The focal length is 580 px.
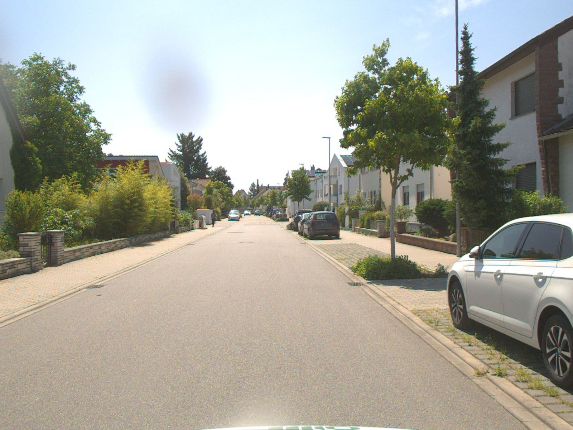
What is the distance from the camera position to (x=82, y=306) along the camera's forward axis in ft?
32.3

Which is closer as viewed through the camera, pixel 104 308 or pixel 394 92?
pixel 104 308

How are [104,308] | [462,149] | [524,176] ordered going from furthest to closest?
[524,176] → [462,149] → [104,308]

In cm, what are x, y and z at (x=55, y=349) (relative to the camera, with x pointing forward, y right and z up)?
(656, -262, -146)

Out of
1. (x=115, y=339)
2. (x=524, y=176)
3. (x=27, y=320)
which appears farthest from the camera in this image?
(x=524, y=176)

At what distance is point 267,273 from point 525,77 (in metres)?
12.7

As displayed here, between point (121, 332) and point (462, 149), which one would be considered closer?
point (121, 332)

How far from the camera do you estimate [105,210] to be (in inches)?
1070

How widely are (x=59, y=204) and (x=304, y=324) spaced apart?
830 inches

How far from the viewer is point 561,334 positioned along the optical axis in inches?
199

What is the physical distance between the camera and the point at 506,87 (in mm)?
22032

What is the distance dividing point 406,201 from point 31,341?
113 ft

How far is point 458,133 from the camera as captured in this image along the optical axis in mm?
17470

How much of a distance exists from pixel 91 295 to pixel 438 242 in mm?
13667

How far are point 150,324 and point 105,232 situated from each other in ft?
67.2

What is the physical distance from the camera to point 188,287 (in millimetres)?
11628

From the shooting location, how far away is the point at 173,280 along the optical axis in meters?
13.1

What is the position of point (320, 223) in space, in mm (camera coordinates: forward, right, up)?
(31828, 1863, -421)

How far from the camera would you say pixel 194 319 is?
813cm

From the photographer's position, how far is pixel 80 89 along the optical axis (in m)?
33.8

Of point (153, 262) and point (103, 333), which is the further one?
point (153, 262)

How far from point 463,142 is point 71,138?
24.3 meters

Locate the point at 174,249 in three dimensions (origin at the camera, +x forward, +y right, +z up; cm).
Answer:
(2462, -476, -138)
